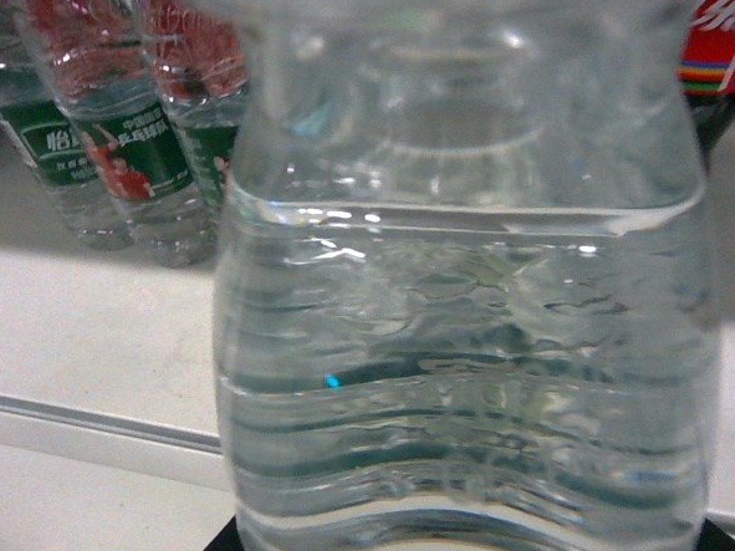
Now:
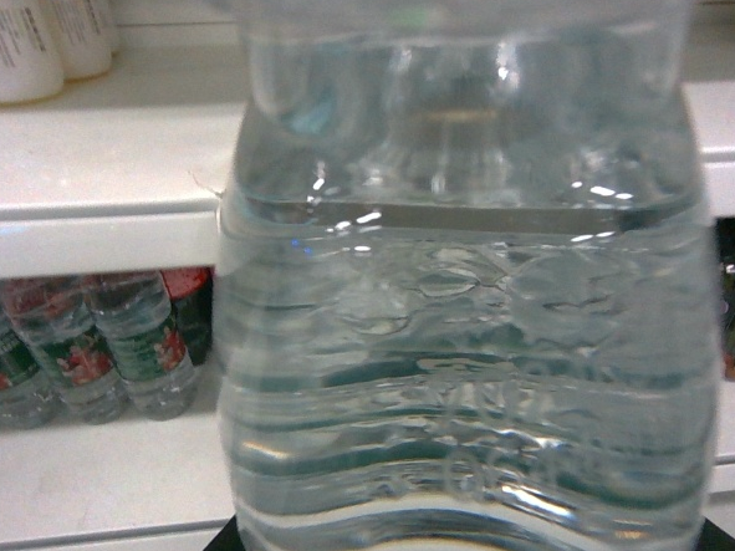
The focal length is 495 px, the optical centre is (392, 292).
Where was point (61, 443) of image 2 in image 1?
[210, 295]
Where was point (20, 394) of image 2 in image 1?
[166, 214]
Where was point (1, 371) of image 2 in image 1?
[143, 169]
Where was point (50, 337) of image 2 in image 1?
[210, 113]
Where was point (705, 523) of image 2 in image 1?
on the gripper
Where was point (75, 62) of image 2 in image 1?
out of view
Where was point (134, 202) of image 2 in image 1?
out of view
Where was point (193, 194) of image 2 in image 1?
out of view
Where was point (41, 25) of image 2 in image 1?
out of view
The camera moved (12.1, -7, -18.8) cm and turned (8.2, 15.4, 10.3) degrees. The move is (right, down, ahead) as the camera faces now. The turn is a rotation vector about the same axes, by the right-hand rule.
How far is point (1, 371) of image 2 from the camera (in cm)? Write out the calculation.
In image 1: (143, 169)
Lens distortion: small
Without the rotation = (143, 169) rotated by (-8.2, -15.4, -10.3) degrees = (-63, 293)
Shift in y = 293 - 371 = -78 px
Pixels from centre = 293 - 292 = 1 px
Depth = (focal length × move down - pixels from centre × move ahead) / shift = (495 × (-7) - 1 × (-18.8)) / (-78) = (-3465 - (-18.8)) / (-78) = -3446.2 / (-78) = 44.2 cm
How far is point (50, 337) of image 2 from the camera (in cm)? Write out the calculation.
In image 1: (210, 113)
Lens distortion: small
Without the rotation = (210, 113) rotated by (-8.2, -15.4, -10.3) degrees = (21, 220)
Shift in y = 220 - 337 = -117 px
Pixels from centre = 220 - 292 = -72 px
Depth = (focal length × move down - pixels from centre × move ahead) / shift = (495 × (-7) - (-72) × (-18.8)) / (-117) = (-3465 - 1353.6) / (-117) = -4818.6 / (-117) = 41.2 cm
